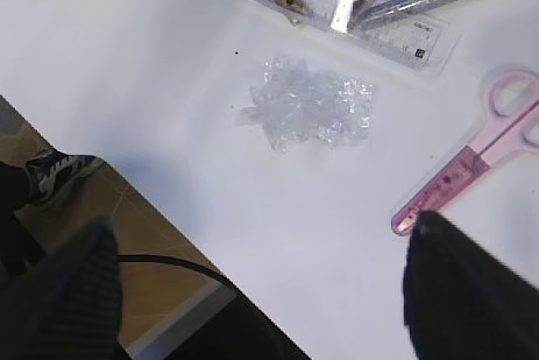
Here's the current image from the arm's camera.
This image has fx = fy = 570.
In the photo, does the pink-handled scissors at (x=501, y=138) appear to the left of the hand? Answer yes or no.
No.
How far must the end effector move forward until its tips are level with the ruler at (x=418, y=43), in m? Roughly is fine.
0.23
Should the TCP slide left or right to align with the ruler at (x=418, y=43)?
right
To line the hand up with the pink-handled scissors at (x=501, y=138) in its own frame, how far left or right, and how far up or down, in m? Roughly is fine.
0.14 right, 0.08 down
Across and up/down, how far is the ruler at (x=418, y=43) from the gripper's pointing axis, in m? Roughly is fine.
0.10 right, 0.04 down
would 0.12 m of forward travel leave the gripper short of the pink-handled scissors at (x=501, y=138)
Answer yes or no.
Yes.
